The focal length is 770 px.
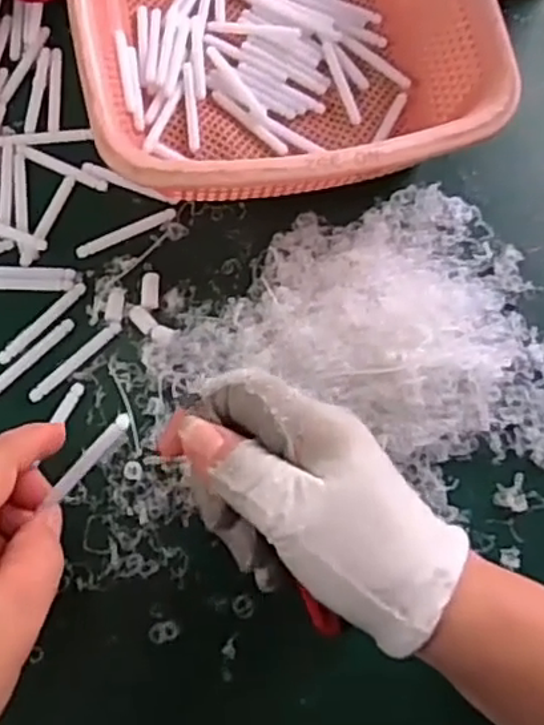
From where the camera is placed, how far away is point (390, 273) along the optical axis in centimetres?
39.2

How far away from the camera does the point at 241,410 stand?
1.060 ft

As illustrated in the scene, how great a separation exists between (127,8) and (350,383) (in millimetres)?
268

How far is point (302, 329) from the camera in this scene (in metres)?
0.387

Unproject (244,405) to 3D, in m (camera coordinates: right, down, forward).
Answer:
(-0.012, 0.017, 0.322)

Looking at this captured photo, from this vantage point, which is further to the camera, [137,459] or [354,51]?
[354,51]

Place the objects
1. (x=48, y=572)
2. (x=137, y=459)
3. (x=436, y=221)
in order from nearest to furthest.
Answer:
1. (x=48, y=572)
2. (x=137, y=459)
3. (x=436, y=221)

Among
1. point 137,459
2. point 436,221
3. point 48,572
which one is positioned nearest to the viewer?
point 48,572

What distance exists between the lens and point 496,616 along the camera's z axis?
0.303 metres

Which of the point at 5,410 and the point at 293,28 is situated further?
the point at 293,28

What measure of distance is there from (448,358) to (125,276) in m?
0.172

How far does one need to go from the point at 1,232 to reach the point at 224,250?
4.86 inches

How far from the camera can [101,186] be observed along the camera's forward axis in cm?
42.4

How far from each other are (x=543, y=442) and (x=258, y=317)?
0.155 m

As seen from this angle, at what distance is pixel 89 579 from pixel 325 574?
0.442 ft

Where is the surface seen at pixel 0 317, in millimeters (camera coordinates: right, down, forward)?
(-144, -24, 398)

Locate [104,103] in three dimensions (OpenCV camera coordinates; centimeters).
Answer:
(-8.2, -12.7, 36.0)

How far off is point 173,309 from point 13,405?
3.76 inches

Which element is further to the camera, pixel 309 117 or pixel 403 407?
pixel 309 117

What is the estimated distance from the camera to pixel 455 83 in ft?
1.380

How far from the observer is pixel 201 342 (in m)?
0.391

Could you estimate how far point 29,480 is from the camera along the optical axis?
33.7cm

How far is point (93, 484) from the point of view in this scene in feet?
1.248
